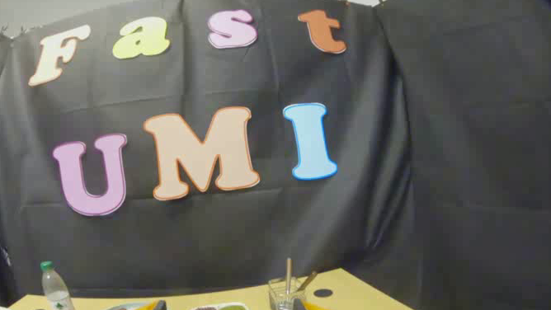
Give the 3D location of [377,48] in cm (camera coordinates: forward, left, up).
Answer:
(103.6, -44.9, 54.4)

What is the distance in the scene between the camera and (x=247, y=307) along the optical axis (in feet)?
2.032

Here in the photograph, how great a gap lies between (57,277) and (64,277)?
0.455 meters

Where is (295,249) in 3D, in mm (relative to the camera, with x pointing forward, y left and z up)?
(927, -81, -389)

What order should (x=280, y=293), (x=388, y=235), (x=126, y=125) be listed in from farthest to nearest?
(x=388, y=235) > (x=126, y=125) > (x=280, y=293)

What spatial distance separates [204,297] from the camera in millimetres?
730

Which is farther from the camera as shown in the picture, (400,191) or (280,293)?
(400,191)

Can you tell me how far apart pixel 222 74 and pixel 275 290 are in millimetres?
842

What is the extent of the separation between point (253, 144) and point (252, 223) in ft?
1.046

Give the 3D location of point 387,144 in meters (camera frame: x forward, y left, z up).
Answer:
(1.014, -0.443, 0.060)

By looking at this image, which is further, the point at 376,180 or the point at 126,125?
the point at 376,180

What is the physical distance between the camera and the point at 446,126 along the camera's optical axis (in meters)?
0.839

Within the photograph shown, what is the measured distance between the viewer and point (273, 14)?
1.025 m

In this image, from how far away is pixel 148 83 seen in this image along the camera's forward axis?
2.949 ft

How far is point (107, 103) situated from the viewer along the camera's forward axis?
2.816 ft

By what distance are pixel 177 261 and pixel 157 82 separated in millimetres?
765

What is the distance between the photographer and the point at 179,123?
90.6 centimetres

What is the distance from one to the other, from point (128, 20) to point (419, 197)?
1445 mm

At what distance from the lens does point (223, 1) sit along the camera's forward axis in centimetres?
99.7

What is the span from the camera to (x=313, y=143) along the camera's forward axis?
997 mm

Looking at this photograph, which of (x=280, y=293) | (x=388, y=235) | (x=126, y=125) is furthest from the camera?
(x=388, y=235)

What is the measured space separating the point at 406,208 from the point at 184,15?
1265 millimetres

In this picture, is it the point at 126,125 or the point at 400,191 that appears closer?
the point at 126,125
